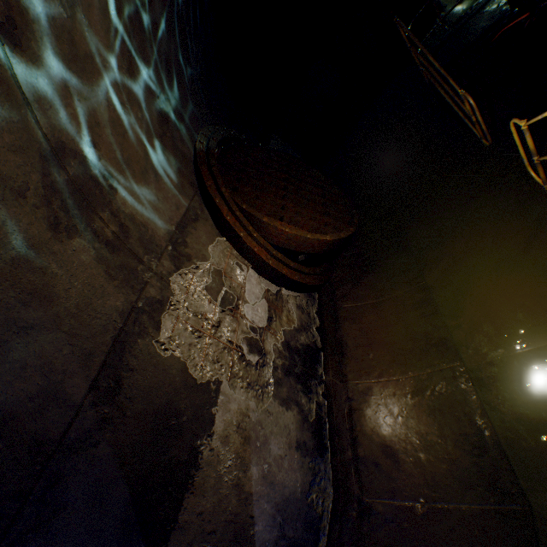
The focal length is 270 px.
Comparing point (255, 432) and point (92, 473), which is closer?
point (92, 473)

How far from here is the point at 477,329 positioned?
3250 mm

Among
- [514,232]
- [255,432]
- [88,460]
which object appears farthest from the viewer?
[514,232]

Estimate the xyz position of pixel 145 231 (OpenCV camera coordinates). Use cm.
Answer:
(-112, -37, 240)

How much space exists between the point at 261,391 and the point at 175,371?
0.95 m

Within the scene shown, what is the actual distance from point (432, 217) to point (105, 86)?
479 centimetres

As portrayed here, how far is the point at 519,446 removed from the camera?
8.16 feet

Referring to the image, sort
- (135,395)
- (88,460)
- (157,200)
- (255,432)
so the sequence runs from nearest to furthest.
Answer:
(88,460) < (135,395) < (255,432) < (157,200)

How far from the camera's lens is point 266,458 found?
7.80 feet

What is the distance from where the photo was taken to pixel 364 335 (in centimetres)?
398

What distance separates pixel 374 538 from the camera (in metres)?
2.54

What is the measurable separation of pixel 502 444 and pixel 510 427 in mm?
178

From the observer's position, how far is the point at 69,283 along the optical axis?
1674 millimetres

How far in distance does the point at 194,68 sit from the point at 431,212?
14.4 ft

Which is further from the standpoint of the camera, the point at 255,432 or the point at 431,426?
the point at 431,426

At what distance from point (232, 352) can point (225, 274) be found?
0.90 meters

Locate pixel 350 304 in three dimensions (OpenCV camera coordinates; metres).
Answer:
(1.25, 0.50, 4.42)

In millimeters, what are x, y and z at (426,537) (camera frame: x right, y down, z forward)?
(1365, 2346, 2434)

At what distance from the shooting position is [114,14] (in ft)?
6.90

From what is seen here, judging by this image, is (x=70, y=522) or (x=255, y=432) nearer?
(x=70, y=522)

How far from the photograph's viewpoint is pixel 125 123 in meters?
2.35

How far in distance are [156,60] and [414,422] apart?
477cm

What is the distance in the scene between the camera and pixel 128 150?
2367 mm
